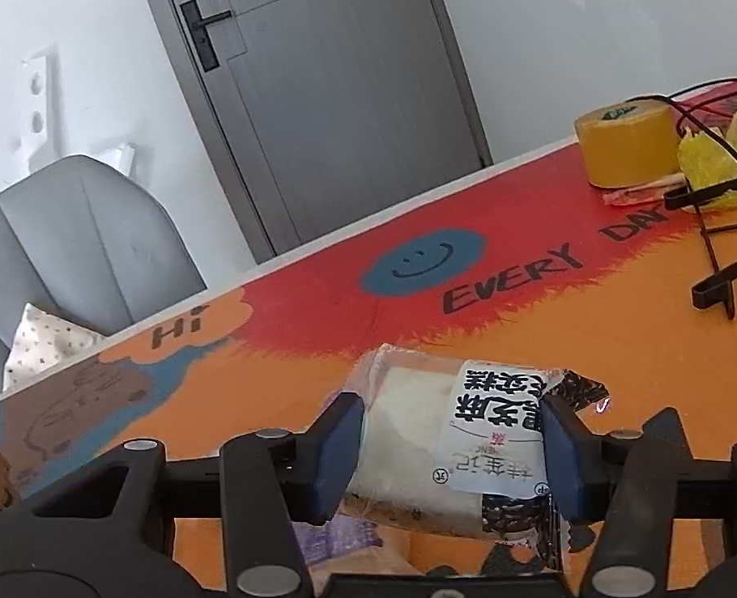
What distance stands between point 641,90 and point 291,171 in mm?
1173

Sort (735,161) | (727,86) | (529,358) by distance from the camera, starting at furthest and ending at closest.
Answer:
1. (727,86)
2. (735,161)
3. (529,358)

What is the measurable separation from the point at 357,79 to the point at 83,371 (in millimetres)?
1522

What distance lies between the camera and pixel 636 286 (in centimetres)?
30.9

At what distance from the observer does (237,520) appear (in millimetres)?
73

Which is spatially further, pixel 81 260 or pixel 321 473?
pixel 81 260

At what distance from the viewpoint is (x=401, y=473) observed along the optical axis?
13.0cm

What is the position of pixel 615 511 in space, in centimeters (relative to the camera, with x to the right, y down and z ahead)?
(3.1, 2.8, 7.1)

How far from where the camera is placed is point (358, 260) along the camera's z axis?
0.48 metres

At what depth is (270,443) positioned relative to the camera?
98 mm

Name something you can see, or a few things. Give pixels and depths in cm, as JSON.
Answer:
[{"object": "plump white cake pack", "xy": [455, 449], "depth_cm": 12.9}]

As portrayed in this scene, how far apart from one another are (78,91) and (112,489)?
1.90m

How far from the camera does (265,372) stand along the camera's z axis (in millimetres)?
382

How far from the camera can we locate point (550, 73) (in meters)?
1.28

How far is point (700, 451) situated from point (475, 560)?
96 mm

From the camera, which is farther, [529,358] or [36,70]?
[36,70]

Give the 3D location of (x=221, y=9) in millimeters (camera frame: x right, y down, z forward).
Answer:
(-463, -854, 1637)

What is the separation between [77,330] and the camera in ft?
2.86
